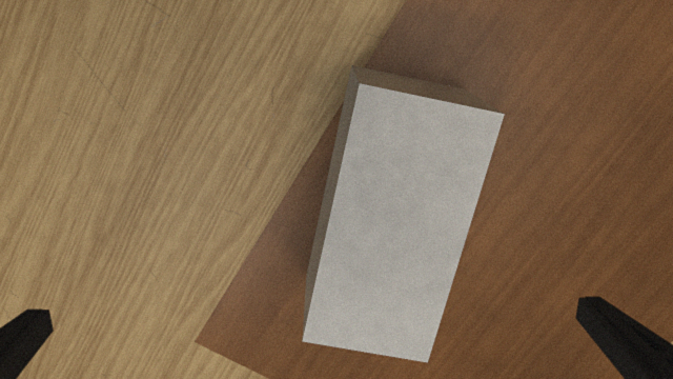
The picture puts the block located at (395,213) at a depth of 8.2in.
The z-distance from the camera to the point at (39,276) is 10.9in.
In this image, the depth of the point at (597,193) is roughly 10.6in.
The scene depth at the point at (120,217) is 10.5in.
From the viewpoint of this photo, the point at (109,271) is 10.9in away.
Measured from the camera, the farther of the point at (669,53) and the point at (389,376) is the point at (389,376).
The point at (116,298) sits 11.1in from the camera.
